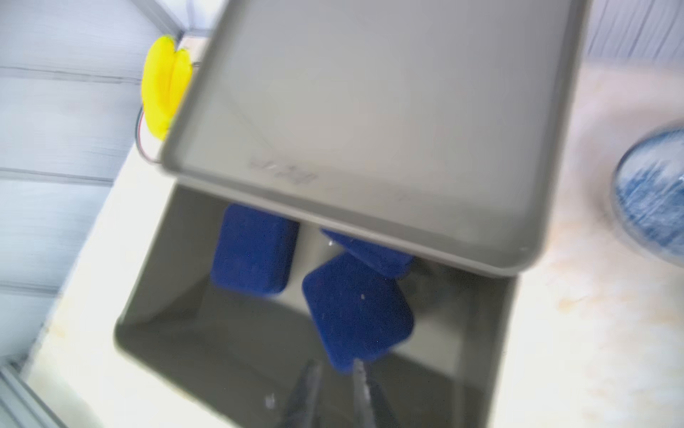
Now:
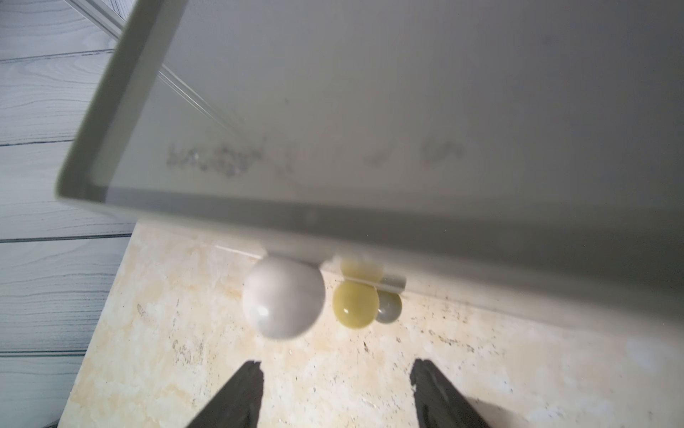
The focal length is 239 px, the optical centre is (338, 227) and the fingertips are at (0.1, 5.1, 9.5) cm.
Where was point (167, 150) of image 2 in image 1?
[248, 153]
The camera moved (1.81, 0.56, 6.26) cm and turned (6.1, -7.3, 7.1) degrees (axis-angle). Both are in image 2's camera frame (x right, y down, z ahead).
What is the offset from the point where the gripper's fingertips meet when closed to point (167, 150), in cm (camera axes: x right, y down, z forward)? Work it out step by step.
Same point in image 1: (248, 153)
Lens distortion: small
Corrected for the turn = (248, 153) rotated by (-6.1, 7.3, -7.1) degrees = (277, 191)
Parallax in x = 277 − 167 = 110 px
Pixels from centre = 277 − 338 = -61 px
Depth = (focal length × move right − pixels from centre × move ahead) ÷ parallax = (239 × 1.81 − (-61) × 6.26) ÷ 110 = (432.59 − (-381.86)) ÷ 110 = 814.45 ÷ 110 = 7.4 cm
Right of the camera ≈ -5.3 cm
Down from the camera ≈ -2.2 cm
From the fingertips = (right, down, depth) − fingertips = (-5.3, -2.2, 7.4) − (0.1, 5.1, 9.5) = (-5.4, -7.3, -2.1) cm
Between the fingers? no
